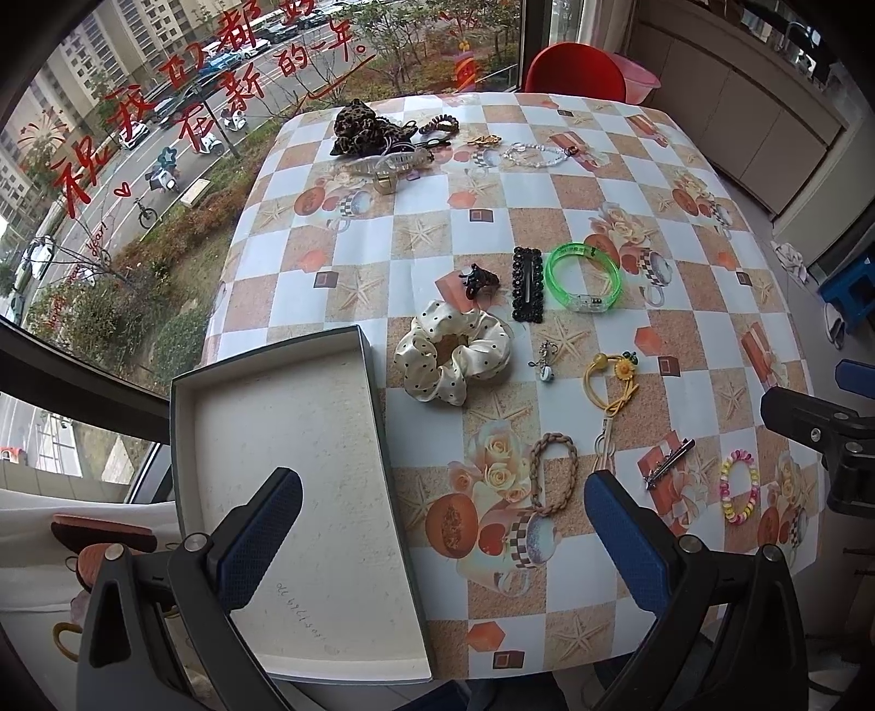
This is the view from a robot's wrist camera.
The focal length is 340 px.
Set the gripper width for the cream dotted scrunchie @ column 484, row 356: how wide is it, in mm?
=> approximately 66 mm
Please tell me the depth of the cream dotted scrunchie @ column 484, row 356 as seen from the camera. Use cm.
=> approximately 25.9 cm
